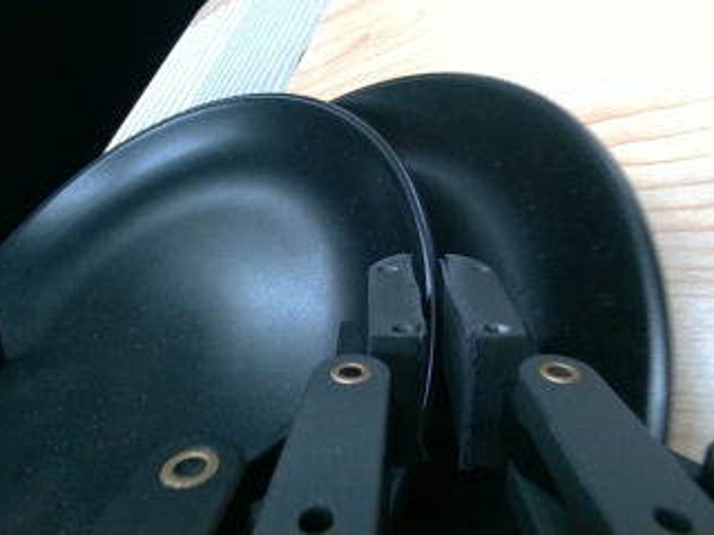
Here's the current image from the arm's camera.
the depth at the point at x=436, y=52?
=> About 240 mm.
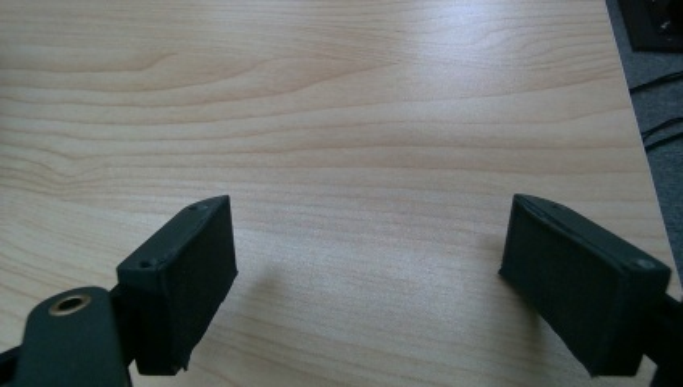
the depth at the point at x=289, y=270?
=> About 110 mm.
